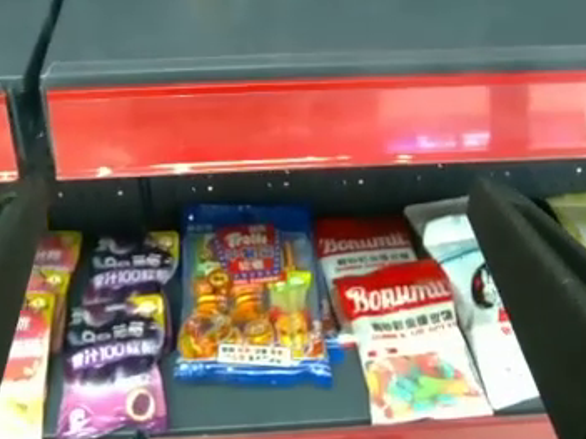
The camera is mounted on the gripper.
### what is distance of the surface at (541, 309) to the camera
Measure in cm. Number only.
10.6

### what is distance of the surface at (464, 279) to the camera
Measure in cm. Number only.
63.7

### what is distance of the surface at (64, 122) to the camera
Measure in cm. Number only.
23.1

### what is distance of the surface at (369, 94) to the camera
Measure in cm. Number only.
24.8

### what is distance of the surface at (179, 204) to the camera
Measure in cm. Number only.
67.9

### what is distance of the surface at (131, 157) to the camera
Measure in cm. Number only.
23.9

